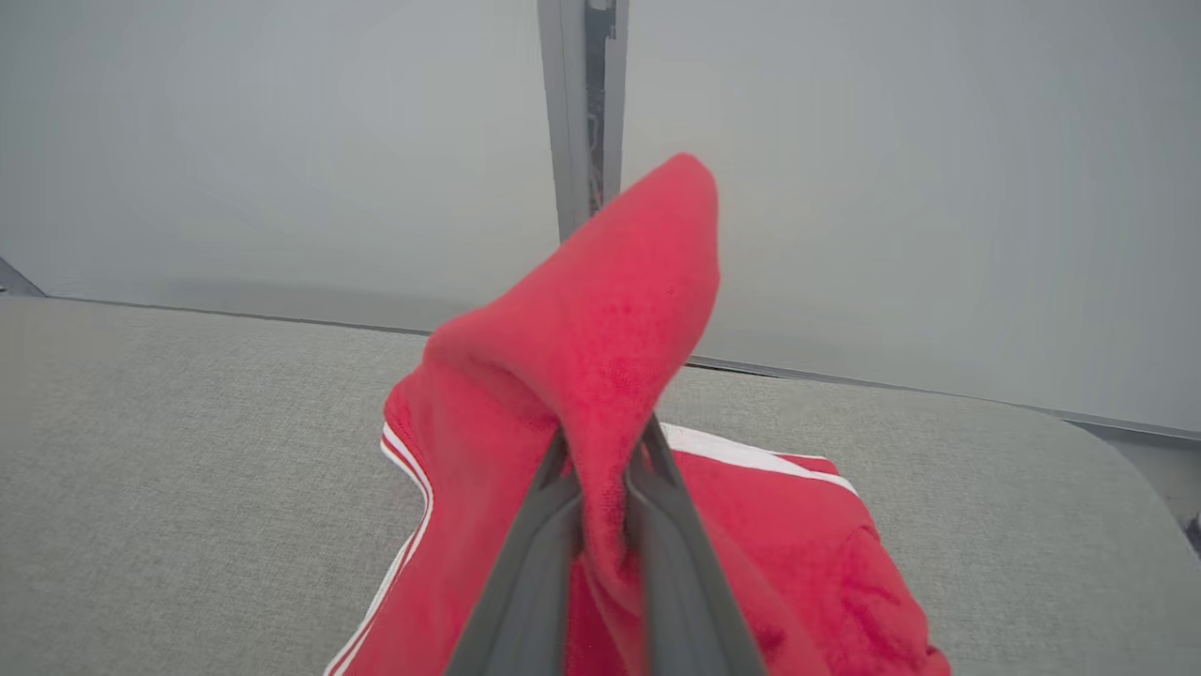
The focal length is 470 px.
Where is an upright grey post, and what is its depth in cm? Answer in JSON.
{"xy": [575, 93], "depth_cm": 42.0}
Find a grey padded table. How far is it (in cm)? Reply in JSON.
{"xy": [188, 469], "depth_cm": 25.7}
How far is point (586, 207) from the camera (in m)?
0.519
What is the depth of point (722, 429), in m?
0.299
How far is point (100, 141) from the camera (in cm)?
52.5
